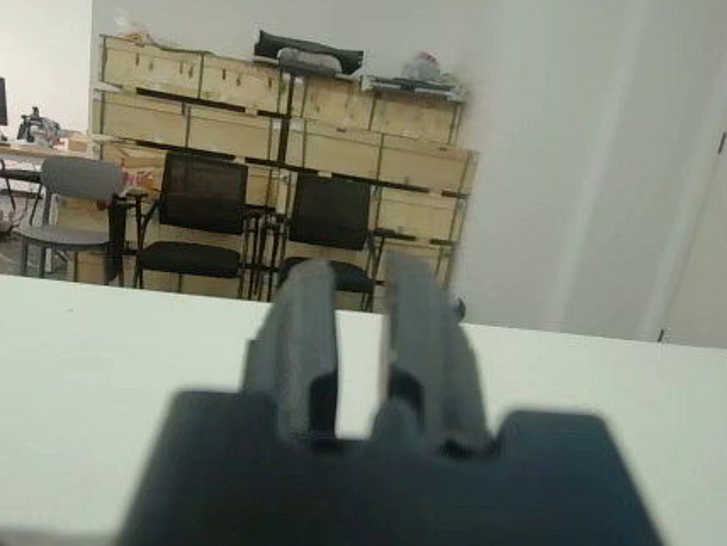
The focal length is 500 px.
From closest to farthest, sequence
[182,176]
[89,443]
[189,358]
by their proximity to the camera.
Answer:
[89,443], [189,358], [182,176]

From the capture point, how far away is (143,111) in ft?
9.229

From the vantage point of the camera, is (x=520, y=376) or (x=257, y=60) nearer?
(x=520, y=376)

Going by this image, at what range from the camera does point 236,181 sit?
2.724 m

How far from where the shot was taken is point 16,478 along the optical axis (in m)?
0.264

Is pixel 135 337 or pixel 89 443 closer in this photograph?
pixel 89 443

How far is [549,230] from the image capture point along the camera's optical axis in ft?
9.494

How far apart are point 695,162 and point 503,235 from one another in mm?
1122

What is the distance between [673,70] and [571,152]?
66.7 centimetres

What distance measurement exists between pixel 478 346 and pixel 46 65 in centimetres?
423.7

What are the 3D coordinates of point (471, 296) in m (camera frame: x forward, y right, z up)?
(2.931, 0.629, -0.141)

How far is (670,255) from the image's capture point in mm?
2915

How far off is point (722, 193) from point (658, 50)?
83.2cm

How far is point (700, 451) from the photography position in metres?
0.433

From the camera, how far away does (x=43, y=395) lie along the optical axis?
355 mm

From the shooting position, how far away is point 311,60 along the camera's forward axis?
280.9 centimetres

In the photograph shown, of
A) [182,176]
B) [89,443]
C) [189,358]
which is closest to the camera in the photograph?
[89,443]

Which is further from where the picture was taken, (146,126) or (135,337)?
(146,126)

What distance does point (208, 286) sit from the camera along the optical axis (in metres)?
2.790

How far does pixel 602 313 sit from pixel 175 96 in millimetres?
2733

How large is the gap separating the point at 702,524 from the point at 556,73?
285.6cm

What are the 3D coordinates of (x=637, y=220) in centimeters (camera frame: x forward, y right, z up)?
(289.7, 155.5, 29.5)

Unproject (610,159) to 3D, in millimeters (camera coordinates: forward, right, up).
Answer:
(2840, 1363, 624)
